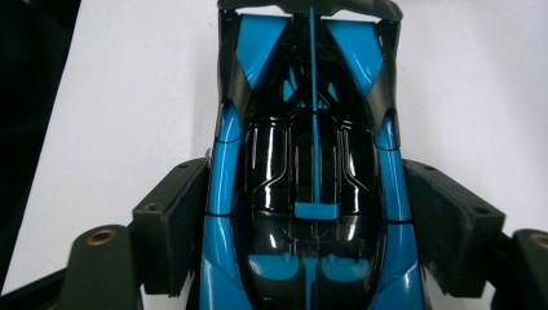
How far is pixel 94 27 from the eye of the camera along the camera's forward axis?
140 millimetres

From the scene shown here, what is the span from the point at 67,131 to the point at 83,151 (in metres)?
0.01

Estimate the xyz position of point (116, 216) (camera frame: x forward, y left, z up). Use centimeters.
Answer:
(10.5, 5.9, -2.3)

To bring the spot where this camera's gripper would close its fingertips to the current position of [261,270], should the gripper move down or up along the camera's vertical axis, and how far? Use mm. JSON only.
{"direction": "down", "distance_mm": 22}

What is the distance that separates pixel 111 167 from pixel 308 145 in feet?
0.27

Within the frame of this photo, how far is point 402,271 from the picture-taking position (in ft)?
0.22

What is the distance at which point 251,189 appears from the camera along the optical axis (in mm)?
75

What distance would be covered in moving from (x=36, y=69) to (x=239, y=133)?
20.7 centimetres

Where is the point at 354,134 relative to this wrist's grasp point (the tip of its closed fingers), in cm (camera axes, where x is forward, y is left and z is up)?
(-3.4, -1.4, 1.2)

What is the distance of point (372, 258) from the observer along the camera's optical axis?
70mm

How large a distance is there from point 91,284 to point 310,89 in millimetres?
68

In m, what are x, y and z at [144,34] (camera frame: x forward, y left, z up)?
(0.140, 0.065, 0.060)

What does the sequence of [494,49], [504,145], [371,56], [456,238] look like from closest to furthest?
[456,238], [371,56], [504,145], [494,49]

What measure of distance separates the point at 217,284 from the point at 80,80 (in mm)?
117

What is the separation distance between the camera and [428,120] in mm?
125

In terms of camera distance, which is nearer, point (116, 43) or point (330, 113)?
point (330, 113)

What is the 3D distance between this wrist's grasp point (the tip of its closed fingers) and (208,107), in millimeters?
48

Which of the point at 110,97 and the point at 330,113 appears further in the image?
the point at 110,97

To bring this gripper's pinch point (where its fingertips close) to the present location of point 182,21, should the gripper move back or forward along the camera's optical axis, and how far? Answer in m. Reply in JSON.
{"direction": "forward", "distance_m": 0.031}

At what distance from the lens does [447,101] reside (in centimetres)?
13.0

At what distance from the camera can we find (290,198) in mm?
73

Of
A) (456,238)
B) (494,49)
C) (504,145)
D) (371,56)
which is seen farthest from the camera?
(494,49)

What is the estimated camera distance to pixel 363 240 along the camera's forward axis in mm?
71

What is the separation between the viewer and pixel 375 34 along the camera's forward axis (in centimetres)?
8.9

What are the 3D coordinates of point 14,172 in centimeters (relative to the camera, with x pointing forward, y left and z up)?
(16.7, 15.5, -1.1)

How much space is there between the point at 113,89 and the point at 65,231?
6.3cm

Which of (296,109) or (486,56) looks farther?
(486,56)
